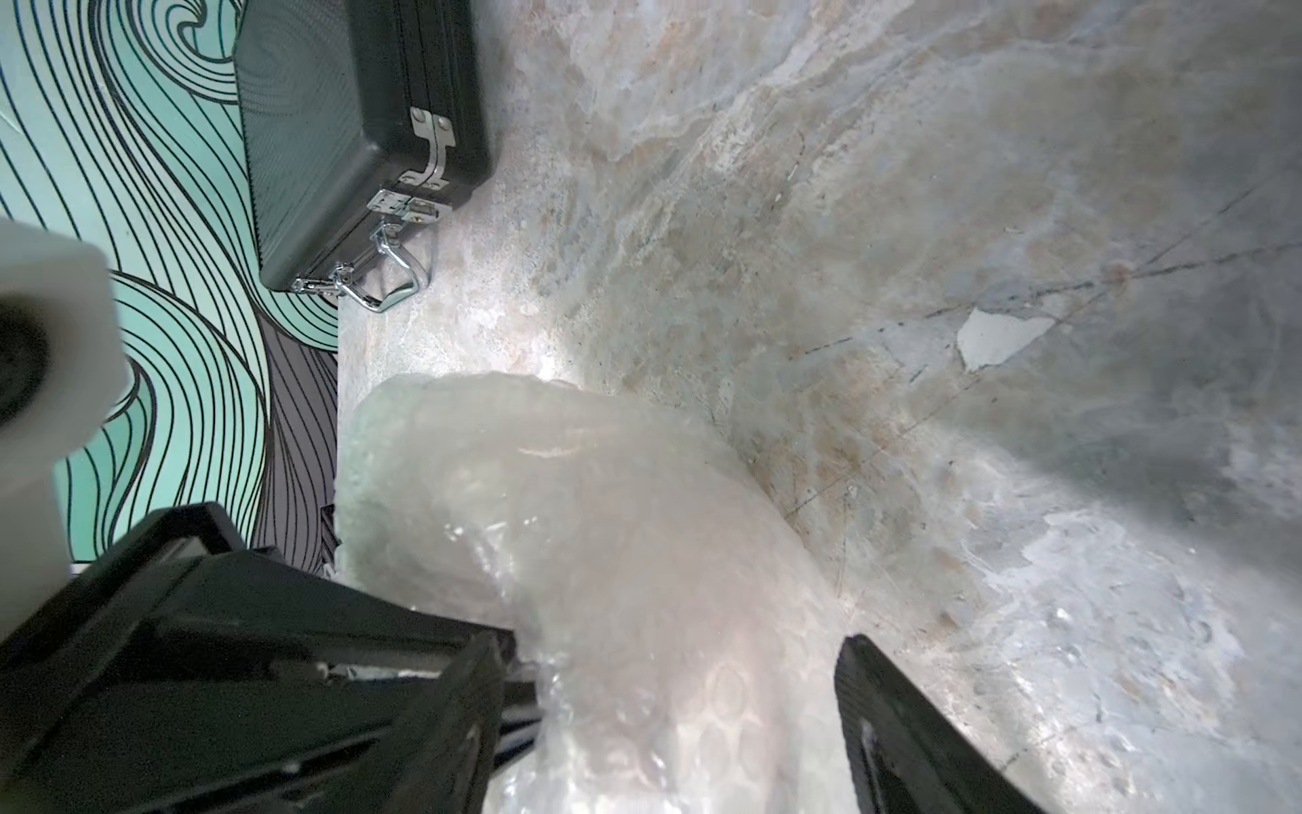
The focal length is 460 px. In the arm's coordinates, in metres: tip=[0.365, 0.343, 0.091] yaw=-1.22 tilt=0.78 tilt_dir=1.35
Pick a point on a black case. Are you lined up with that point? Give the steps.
Black case: pixel (341, 66)
Going straight down, the gripper lands at: (823, 542)
Error right in the image ≈ -0.242 m
Error up in the image ≈ 0.207 m
Image right, in the arm's axes = (cos(yaw), sin(yaw)) = (cos(-1.22), sin(-1.22)) = (0.344, -0.939)
Image up, in the arm's axes = (-sin(yaw), cos(yaw)) = (0.939, 0.344)
Move = error right * image right + error up * image up = -0.242 * (0.344, -0.939) + 0.207 * (0.939, 0.344) = (0.111, 0.298) m
Goal = tip + move = (0.365, 0.343) + (0.111, 0.298) = (0.476, 0.641) m
Length of the move = sqrt(0.111^2 + 0.298^2) = 0.318 m
Lined up (within 0.02 m)? 0.318 >= 0.02, so no
